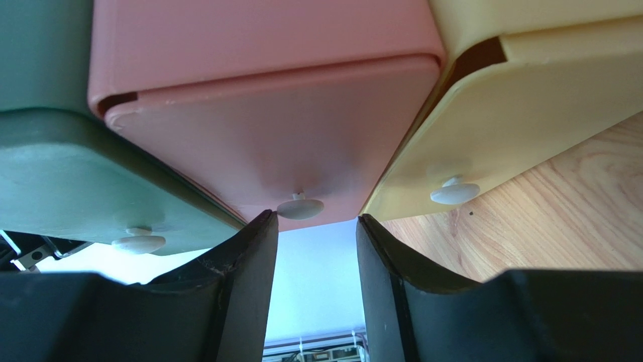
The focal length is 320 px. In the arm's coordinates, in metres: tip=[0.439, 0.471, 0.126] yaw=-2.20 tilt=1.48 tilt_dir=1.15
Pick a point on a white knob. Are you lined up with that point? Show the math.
White knob: at (300, 209)
Where the gripper would land if lowered vertically: (315, 217)
Error right in the picture ≈ 0.001 m
Error up in the picture ≈ 0.013 m
Picture right, in the arm's axes = (cos(yaw), sin(yaw)) = (cos(-2.20), sin(-2.20)) = (-0.589, -0.808)
Picture up, in the arm's axes = (-sin(yaw), cos(yaw)) = (0.808, -0.589)
Move = error right × picture right + error up × picture up = 0.001 × (-0.589, -0.808) + 0.013 × (0.808, -0.589) = (0.010, -0.008) m
New position = tip + move = (0.439, 0.471) + (0.010, -0.008) = (0.449, 0.463) m
Distance to move = √(0.010² + (-0.008)²) = 0.013 m
Lined up (within 0.02 m)? 0.013 < 0.02, so yes
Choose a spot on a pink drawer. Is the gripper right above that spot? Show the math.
Pink drawer: at (266, 92)
Where the gripper would land if lowered vertically: (315, 217)
Error right in the picture ≈ 0.009 m, after correcting for the viewing angle (in raw pixels, the point is left of the landing spot)
Error up in the picture ≈ 0.092 m
Picture right, in the arm's axes = (cos(yaw), sin(yaw)) = (cos(-2.20), sin(-2.20)) = (-0.589, -0.808)
Picture up, in the arm's axes = (-sin(yaw), cos(yaw)) = (0.808, -0.589)
Move = error right × picture right + error up × picture up = 0.009 × (-0.589, -0.808) + 0.092 × (0.808, -0.589) = (0.069, -0.061) m
New position = tip + move = (0.439, 0.471) + (0.069, -0.061) = (0.508, 0.410) m
Distance to move = √(0.069² + (-0.061)²) = 0.092 m
Lined up (within 0.02 m)? 0.092 ≥ 0.02, so no
